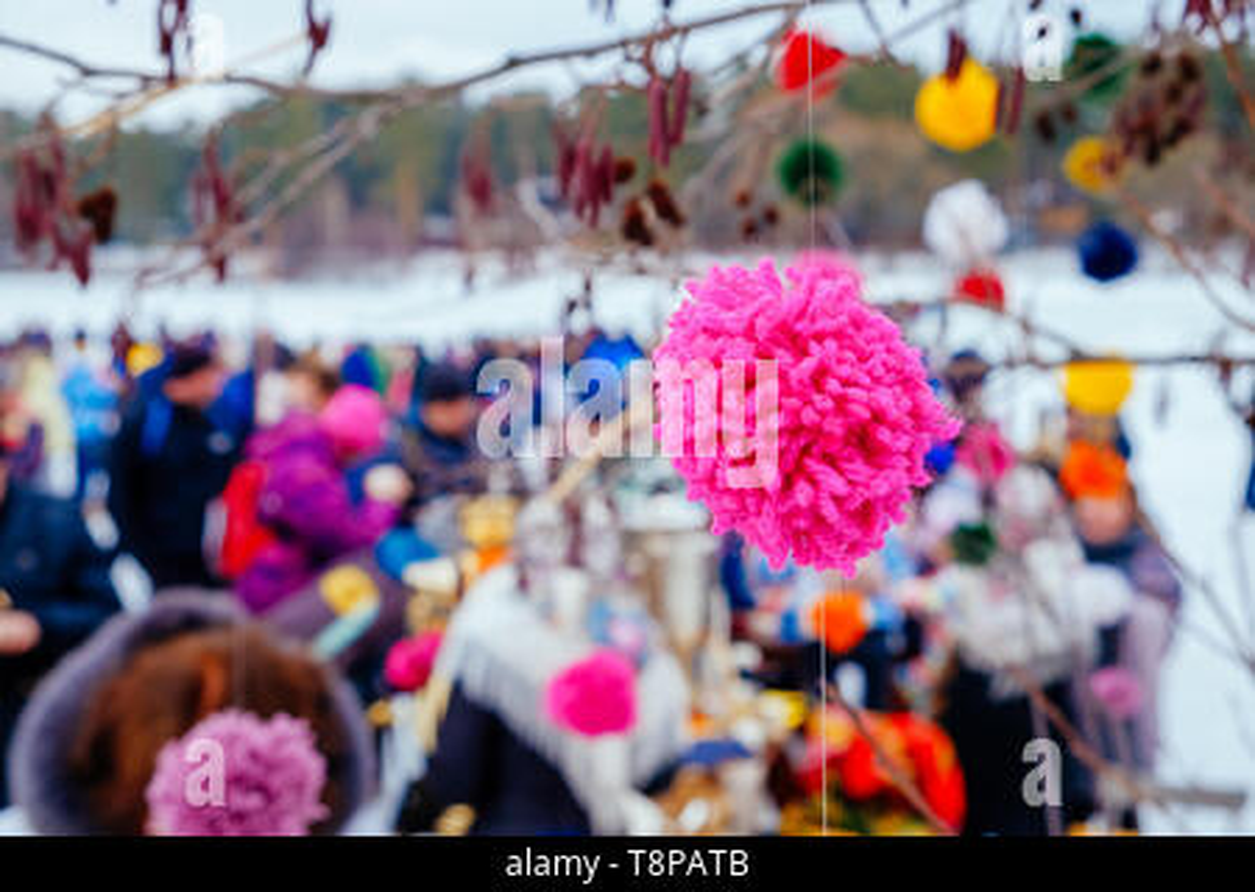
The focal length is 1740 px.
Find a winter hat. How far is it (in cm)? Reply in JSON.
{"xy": [104, 662], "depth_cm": 150.3}
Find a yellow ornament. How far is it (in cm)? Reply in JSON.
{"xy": [957, 107], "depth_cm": 152.8}
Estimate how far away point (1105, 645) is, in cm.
218.5
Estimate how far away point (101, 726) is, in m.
1.467
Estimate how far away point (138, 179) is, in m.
1.583
